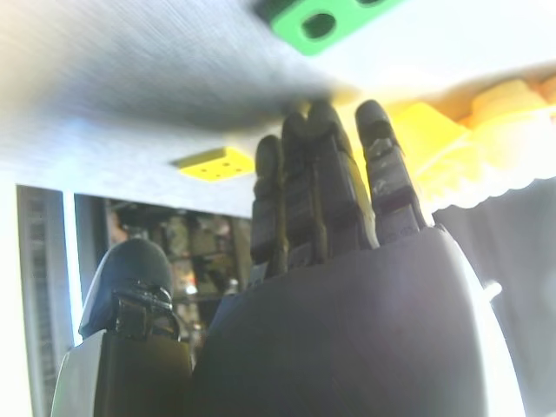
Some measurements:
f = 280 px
From this vantage point, how far off is the spot at x=218, y=49, in millimeters? Leave out the unit.
109

Compare the depth of the spot at x=77, y=212 and the spot at x=286, y=105. Which is farther?
spot at x=77, y=212

Let me know the depth of the spot at x=118, y=36. In millimeters, please. Leave out the unit.
95

How much distance separates the camera from the spot at x=530, y=242, in millimeters? Leave out the unit.
713

Please tell me the depth of the spot at x=221, y=103 as seen from the camera. In millimeters, please. Leave out the unit.
146

